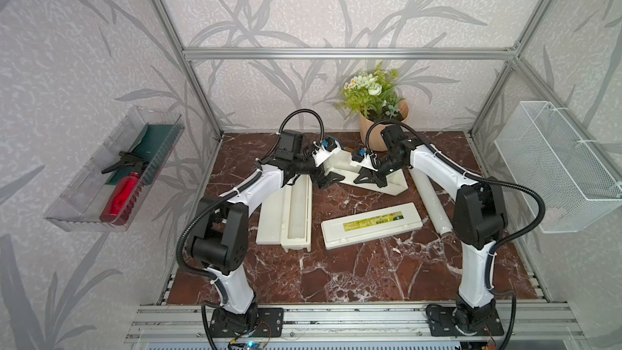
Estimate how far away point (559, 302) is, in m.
0.810
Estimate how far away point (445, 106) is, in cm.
117.9
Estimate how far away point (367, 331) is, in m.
0.740
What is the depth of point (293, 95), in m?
1.125
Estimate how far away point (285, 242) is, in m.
0.824
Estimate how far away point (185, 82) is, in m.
1.019
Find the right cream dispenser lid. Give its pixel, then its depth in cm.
(383, 222), 91.5 cm
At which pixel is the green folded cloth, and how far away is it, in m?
(165, 136), 0.714 m
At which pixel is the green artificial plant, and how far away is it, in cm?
(377, 93), 93.8 cm
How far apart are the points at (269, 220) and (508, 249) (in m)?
0.794
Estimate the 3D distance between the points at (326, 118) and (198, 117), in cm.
54.2
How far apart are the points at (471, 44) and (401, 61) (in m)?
0.247
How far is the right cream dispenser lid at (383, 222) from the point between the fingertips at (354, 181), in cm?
17.5
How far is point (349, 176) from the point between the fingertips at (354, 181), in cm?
4.3
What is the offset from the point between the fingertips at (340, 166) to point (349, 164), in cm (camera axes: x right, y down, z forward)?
2.7, -1.0, -7.9
